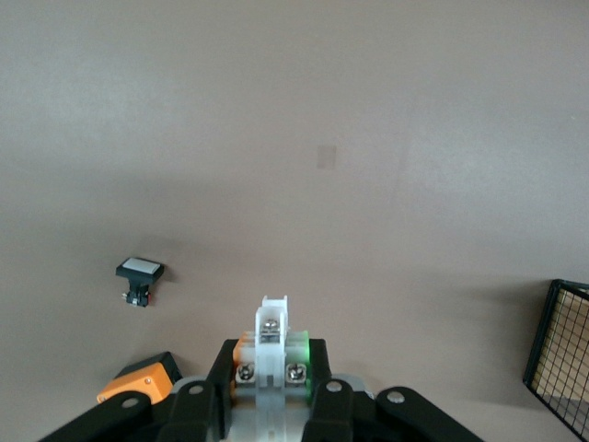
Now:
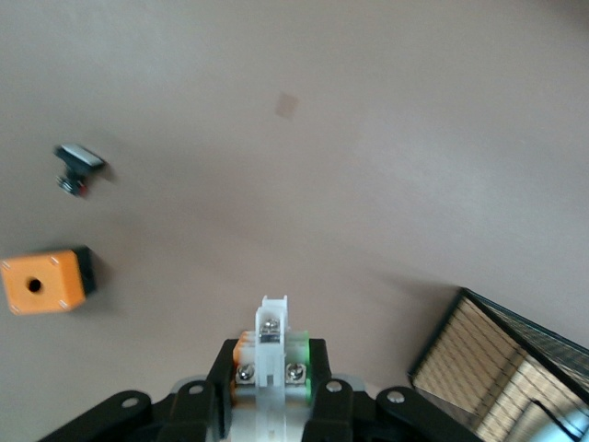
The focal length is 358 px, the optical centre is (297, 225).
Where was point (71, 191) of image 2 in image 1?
[139, 304]
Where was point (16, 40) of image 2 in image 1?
[50, 178]
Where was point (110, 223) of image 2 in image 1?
[185, 322]
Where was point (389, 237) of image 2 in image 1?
[465, 252]
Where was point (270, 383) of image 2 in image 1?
moved
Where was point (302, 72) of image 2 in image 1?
[332, 120]
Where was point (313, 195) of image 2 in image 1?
[377, 235]
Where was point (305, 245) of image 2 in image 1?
[383, 286]
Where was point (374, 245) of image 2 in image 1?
[452, 265]
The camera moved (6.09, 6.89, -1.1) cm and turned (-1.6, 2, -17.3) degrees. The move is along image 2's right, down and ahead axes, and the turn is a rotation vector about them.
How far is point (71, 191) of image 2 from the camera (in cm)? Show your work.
Match in image 1: (139, 304)
Lens distortion: small
With the camera's turn undone = (139, 304) rotated by (1.6, -2, 17.3) degrees = (109, 242)
Parallax in y = 242 − 191 = 51 px
Pixels from centre = 242 − 225 = 17 px
Depth = (focal length × move down − pixels from centre × move ahead) ÷ parallax = (358 × 6.89 − 17 × (-1.1)) ÷ 51 = (2466.62 − (-18.7)) ÷ 51 = 2485.32 ÷ 51 = 48.7 cm
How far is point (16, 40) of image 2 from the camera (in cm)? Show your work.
Match in image 1: (50, 178)
Lens distortion: small
With the camera's turn undone = (50, 178) rotated by (1.6, -2, 17.3) degrees = (57, 91)
Parallax in y = 91 − 40 = 51 px
Pixels from centre = 91 − 225 = -134 px
Depth = (focal length × move down − pixels from centre × move ahead) ÷ parallax = (358 × 6.89 − (-134) × (-1.1)) ÷ 51 = (2466.62 − 147.4) ÷ 51 = 2319.22 ÷ 51 = 45.5 cm
